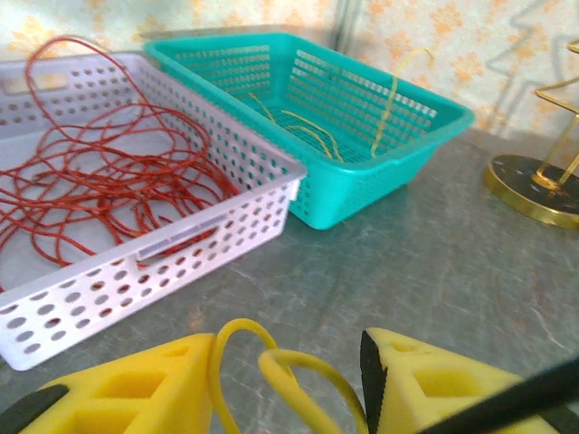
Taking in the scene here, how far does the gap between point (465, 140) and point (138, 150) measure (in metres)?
0.530

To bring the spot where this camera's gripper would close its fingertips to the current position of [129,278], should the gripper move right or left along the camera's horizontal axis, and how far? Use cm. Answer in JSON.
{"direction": "left", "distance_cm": 10.6}

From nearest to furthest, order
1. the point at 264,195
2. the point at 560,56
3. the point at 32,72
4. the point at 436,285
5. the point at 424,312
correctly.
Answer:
1. the point at 264,195
2. the point at 424,312
3. the point at 436,285
4. the point at 32,72
5. the point at 560,56

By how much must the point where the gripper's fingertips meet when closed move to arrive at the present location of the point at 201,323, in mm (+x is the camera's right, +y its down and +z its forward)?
(-66, 47, 182)

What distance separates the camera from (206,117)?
15.40 inches

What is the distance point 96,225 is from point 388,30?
64.9 centimetres

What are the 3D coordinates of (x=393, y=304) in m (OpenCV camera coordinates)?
(0.097, 0.077, 0.318)

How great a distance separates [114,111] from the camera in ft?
1.443

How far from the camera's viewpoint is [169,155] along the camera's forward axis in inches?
16.34

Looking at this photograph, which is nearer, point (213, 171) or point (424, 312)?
point (424, 312)

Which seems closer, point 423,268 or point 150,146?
point 423,268

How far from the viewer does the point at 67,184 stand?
36.6 cm

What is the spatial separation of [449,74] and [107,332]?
2.235 ft

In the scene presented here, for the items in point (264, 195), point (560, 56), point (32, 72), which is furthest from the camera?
point (560, 56)

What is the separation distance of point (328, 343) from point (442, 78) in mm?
588

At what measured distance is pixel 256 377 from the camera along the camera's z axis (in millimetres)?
249

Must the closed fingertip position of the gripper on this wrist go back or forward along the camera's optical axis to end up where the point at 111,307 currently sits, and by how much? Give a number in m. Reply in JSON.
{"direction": "forward", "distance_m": 0.152}

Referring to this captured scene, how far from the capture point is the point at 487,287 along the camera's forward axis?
35.0 centimetres

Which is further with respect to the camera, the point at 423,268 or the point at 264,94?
the point at 264,94

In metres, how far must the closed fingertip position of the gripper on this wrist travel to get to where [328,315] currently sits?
0.214

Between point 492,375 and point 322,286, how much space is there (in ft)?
0.845

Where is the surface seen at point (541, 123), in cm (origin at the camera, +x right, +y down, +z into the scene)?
(42.3, -15.6, 58.1)

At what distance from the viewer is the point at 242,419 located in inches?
8.93

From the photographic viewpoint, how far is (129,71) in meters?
0.474

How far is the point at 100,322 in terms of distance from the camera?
24.7cm

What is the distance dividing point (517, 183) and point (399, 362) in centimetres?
51.5

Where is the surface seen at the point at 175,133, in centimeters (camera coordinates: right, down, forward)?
(-13.3, -10.3, 43.1)
